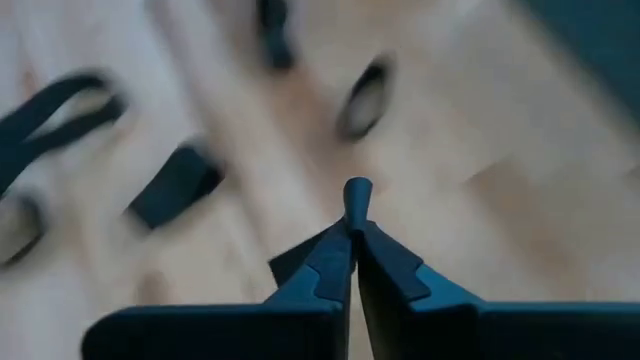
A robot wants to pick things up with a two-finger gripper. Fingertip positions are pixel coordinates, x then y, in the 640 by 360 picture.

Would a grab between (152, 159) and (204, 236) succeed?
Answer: Yes

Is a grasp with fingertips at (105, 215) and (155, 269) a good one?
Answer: No

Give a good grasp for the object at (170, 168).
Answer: [[158, 167], [207, 218]]

